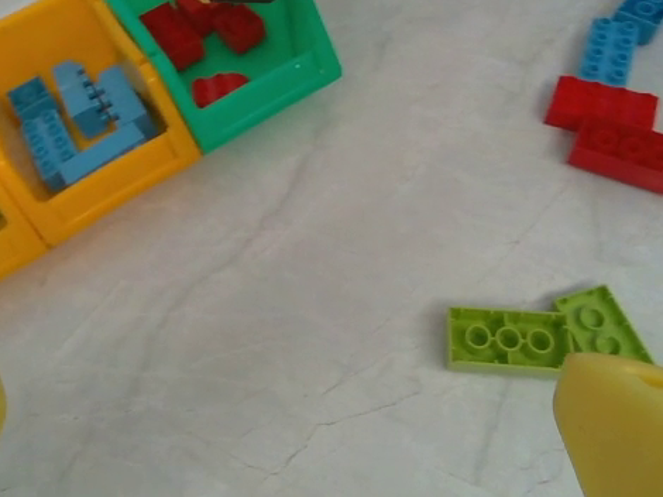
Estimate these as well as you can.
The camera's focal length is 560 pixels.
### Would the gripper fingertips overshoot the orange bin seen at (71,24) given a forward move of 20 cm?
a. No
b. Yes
a.

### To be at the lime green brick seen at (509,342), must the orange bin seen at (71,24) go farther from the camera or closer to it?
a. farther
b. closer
b.

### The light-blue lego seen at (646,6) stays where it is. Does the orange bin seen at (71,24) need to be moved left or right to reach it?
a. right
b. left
a.

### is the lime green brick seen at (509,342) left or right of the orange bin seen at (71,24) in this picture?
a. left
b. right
b.

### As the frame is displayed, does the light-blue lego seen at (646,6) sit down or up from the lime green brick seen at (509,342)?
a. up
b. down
a.

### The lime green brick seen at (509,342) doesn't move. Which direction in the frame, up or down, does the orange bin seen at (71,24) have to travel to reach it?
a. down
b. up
a.

